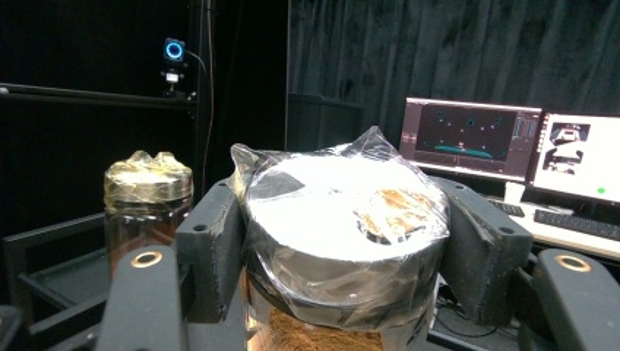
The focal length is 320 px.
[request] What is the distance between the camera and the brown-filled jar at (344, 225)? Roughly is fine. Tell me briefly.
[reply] 71 millimeters or so.
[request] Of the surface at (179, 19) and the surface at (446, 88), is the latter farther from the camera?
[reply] yes
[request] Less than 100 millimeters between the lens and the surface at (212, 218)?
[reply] yes
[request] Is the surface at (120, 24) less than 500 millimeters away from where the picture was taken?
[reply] no
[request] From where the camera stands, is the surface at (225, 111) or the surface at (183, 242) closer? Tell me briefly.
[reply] The nearer one is the surface at (183, 242).
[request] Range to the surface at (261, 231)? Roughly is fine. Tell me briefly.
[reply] About 73 millimeters.
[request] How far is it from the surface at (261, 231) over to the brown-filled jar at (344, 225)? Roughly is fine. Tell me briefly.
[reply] approx 19 millimeters
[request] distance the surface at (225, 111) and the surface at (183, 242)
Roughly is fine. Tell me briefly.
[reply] Straight line: 1390 millimeters.
